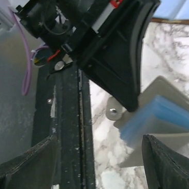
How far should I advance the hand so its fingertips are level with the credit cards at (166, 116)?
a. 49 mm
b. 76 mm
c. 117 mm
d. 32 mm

a

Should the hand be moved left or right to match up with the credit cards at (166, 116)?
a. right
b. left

a

